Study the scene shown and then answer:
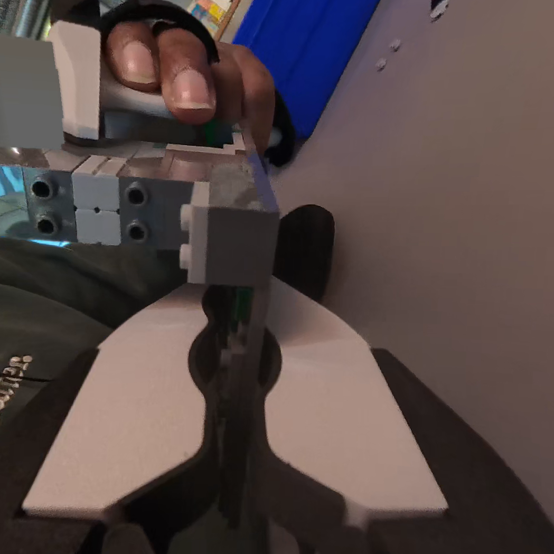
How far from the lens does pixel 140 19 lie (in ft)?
0.509

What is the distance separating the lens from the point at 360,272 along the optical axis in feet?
0.897

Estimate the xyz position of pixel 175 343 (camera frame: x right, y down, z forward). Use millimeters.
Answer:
(-24, 15, 94)

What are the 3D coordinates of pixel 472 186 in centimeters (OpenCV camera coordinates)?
(9.6, -4.4, 23.0)

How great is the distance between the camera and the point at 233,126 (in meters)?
0.183

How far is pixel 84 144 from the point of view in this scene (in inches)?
4.37

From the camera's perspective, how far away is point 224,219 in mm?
79

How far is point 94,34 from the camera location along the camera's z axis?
0.135 m

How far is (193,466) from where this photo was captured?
0.066 m

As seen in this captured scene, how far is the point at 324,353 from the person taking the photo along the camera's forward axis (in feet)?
0.309

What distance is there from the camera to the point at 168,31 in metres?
0.156

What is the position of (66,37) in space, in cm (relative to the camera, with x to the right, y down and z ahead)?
(-6.4, -7.1, 12.7)
